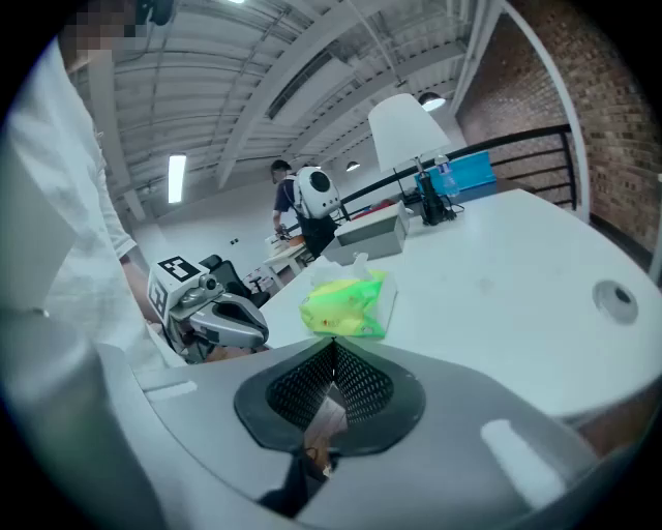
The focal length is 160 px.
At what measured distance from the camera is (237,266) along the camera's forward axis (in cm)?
326.6

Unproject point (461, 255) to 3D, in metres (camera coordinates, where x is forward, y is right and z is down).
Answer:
(0.234, 0.234, -0.013)

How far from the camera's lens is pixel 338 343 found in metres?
0.10

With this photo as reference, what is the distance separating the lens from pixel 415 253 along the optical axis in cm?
32.5

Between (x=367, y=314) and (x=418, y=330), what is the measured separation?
66 mm

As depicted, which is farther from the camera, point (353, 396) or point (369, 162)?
point (369, 162)

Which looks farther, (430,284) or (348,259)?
(348,259)

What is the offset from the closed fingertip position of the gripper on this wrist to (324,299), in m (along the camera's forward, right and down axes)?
(0.105, -0.003, -0.001)

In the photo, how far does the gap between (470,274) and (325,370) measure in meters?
0.24

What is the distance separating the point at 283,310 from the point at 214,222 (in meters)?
3.79

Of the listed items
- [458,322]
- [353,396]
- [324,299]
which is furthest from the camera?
[324,299]

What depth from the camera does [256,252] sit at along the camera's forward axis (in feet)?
11.89

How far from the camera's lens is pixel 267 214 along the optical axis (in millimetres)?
3957

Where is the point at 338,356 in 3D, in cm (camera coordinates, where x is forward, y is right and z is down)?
(9.6, 0.5, 6.4)

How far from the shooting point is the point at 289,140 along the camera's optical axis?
10.957 ft

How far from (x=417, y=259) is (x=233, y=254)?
381.9 cm

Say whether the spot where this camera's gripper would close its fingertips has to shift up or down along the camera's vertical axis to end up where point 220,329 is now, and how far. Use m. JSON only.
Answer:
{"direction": "down", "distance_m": 0.029}

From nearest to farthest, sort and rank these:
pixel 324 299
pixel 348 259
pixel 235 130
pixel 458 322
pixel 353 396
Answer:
pixel 353 396, pixel 458 322, pixel 324 299, pixel 348 259, pixel 235 130

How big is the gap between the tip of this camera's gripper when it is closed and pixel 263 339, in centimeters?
11.5

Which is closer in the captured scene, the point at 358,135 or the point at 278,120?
the point at 278,120

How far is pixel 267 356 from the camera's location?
0.08m

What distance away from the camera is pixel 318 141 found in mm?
3811

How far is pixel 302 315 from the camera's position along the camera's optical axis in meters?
0.24

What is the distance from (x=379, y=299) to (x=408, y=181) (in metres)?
4.48

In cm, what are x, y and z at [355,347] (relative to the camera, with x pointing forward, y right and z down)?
(9.0, 1.5, 5.3)

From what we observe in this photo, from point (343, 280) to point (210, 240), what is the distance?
150.79 inches

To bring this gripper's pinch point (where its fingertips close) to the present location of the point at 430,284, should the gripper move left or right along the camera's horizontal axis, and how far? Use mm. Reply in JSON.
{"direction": "right", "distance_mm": 164}
